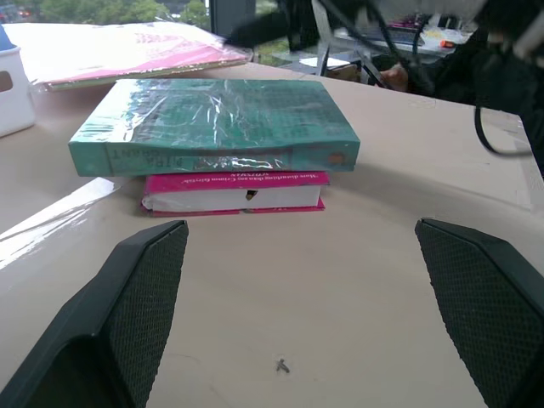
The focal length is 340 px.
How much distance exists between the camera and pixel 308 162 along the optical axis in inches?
11.27

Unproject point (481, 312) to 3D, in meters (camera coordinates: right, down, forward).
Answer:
(0.045, 0.023, 0.072)

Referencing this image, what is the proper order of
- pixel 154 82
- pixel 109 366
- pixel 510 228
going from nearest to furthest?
pixel 109 366
pixel 510 228
pixel 154 82

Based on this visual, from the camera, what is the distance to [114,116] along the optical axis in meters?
0.30

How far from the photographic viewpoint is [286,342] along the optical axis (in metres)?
0.19

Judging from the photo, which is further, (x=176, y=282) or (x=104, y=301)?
(x=176, y=282)

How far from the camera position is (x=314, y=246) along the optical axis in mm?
261

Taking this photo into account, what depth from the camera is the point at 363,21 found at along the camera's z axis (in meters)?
0.28

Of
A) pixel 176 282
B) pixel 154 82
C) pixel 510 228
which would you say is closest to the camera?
pixel 176 282

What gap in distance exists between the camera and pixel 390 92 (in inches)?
24.85

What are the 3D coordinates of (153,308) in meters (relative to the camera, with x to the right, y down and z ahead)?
(-0.027, 0.023, 0.075)

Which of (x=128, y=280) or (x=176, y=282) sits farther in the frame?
(x=176, y=282)

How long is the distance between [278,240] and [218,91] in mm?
205

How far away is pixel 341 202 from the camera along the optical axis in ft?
1.02

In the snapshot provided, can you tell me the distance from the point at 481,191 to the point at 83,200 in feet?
1.29

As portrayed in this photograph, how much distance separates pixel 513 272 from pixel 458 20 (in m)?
0.28

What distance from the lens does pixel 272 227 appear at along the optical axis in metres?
0.27

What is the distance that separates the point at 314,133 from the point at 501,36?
15.9 centimetres

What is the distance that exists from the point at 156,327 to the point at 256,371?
0.12 m

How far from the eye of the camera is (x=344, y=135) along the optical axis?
0.954ft

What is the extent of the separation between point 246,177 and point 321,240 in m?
0.08

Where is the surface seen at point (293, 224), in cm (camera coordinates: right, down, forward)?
(1.5, 1.5, 27.8)
